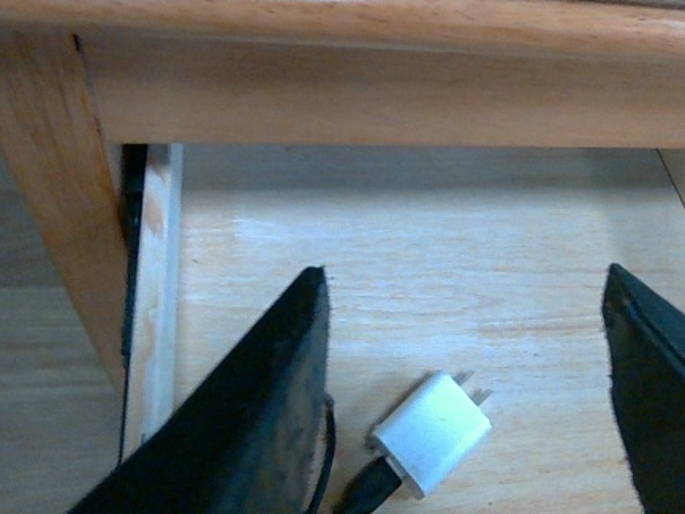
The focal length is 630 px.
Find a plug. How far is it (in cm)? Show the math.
Pixel: (439, 421)
Edges: (393, 469), (469, 396)
Apparent size = sqrt((469 - 393)**2 + (469 - 396)**2) = 105 px
True size ~ 5.0 cm
Distance from the camera = focal length * true size / apparent size = 630 * 5.0 / 105 = 30.0 cm
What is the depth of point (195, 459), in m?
0.065
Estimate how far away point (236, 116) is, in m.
0.238
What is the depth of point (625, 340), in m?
0.090
